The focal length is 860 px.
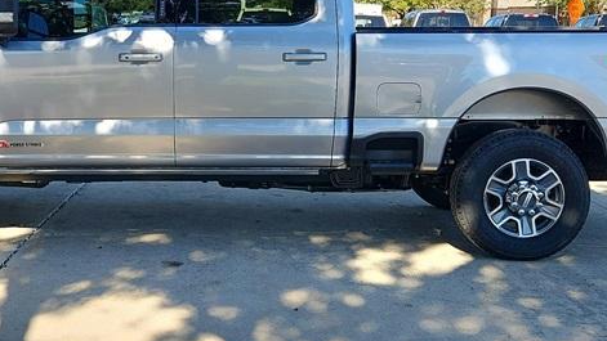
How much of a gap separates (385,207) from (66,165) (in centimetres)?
294

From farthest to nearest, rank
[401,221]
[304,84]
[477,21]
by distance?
[477,21] → [401,221] → [304,84]

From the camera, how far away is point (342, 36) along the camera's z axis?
18.2 ft

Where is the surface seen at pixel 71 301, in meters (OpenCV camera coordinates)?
(-1.29, 0.73, 4.72)

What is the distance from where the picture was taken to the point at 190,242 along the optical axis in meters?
6.04

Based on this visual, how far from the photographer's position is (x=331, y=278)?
5.32 meters

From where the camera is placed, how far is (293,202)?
750 cm

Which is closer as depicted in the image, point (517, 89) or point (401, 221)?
point (517, 89)

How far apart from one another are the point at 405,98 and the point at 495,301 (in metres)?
1.42

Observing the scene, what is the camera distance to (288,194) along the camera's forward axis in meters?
7.83

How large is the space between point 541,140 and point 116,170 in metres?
2.80

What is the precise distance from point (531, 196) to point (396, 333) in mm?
1786

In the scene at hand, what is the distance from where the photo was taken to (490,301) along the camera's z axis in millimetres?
5015

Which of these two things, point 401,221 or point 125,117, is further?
point 401,221

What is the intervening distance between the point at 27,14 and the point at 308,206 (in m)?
2.97

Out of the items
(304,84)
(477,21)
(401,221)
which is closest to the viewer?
(304,84)

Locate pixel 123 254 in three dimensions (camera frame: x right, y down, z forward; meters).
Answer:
(-1.21, 0.56, 5.69)

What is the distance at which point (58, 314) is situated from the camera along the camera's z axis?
4.52 m

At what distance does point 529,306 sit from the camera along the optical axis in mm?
4939

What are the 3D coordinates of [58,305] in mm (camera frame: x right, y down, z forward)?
(-1340, 739, 4653)

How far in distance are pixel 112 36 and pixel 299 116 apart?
4.34 ft

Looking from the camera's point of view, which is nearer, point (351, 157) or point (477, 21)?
point (351, 157)

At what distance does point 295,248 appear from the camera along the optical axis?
597cm
